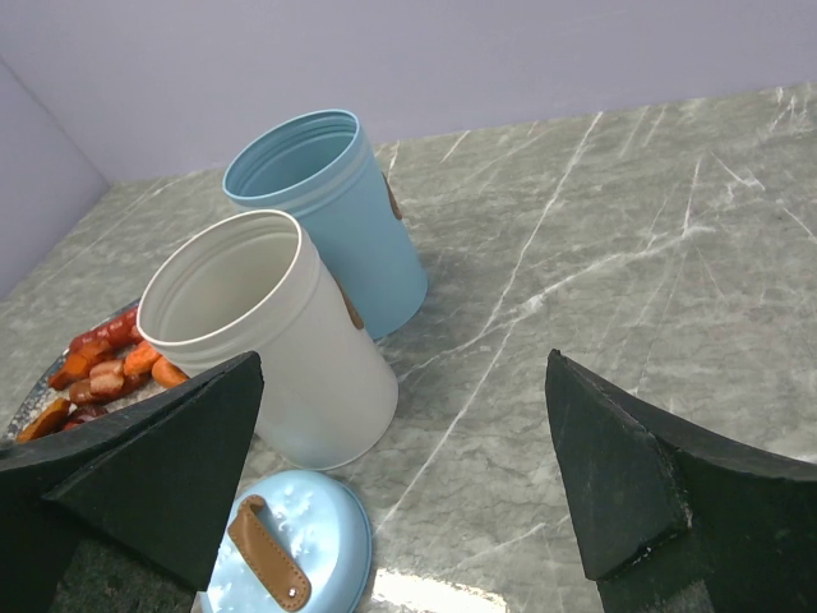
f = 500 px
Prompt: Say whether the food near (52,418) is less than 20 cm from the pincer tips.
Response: No.

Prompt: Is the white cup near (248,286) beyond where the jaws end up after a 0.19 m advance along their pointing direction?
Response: No.

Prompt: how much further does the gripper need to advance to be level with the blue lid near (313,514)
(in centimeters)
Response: 1.6 cm.

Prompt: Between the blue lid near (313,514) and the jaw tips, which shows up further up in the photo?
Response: The jaw tips.

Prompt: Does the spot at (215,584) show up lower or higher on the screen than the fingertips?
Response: Lower.

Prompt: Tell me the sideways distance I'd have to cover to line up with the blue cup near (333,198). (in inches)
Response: 2.1 in left.

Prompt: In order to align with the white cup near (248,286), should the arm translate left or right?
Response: Left.

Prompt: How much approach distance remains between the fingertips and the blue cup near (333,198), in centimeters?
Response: 18.5 cm.

